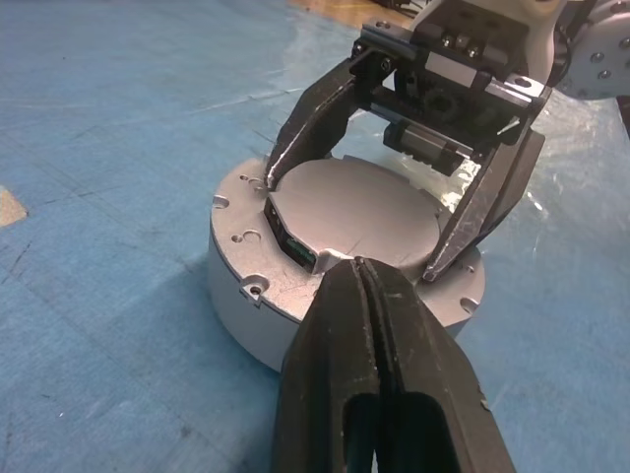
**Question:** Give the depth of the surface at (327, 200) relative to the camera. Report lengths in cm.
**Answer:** 12.6 cm from the camera.

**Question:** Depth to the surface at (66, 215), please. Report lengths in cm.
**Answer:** It's about 15.5 cm away.

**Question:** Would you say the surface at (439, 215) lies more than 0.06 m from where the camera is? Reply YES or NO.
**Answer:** YES

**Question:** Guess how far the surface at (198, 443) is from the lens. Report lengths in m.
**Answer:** Somewhere near 0.104 m.

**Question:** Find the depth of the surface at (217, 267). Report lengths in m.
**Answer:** The camera is 0.116 m from the surface at (217, 267).

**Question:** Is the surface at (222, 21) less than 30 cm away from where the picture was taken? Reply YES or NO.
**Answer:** NO

